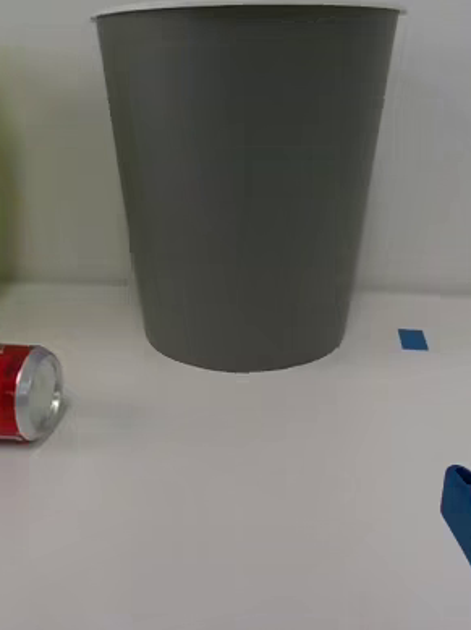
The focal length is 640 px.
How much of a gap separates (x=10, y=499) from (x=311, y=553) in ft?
0.484

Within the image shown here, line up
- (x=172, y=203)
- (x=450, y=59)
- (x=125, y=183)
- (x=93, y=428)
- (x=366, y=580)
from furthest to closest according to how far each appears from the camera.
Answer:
(x=450, y=59) → (x=125, y=183) → (x=172, y=203) → (x=93, y=428) → (x=366, y=580)

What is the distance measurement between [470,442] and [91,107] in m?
0.406

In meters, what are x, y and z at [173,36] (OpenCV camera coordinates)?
(-0.034, -0.154, 0.346)

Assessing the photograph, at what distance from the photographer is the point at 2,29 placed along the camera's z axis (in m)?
0.528

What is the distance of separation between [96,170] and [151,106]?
209 millimetres

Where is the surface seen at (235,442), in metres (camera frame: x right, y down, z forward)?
(0.000, 0.072, 0.358)

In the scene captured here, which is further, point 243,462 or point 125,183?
point 125,183

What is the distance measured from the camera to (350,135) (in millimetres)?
391

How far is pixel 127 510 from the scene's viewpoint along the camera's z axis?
0.303m

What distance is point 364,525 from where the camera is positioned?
29.7 centimetres

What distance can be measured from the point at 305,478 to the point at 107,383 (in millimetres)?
157

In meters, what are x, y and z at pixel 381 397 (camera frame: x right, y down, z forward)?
(0.092, 0.052, 0.408)

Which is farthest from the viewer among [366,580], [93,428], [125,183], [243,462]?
[125,183]

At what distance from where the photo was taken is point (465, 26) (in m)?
0.505

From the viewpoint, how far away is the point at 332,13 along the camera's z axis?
34.3cm

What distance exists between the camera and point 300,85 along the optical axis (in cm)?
35.7

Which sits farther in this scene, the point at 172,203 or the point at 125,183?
the point at 125,183

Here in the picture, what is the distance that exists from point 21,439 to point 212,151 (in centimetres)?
19.7

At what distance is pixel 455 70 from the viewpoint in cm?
51.8

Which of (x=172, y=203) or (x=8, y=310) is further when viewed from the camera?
(x=8, y=310)

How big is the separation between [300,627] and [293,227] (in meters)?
0.234

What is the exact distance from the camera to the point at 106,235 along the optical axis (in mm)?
593
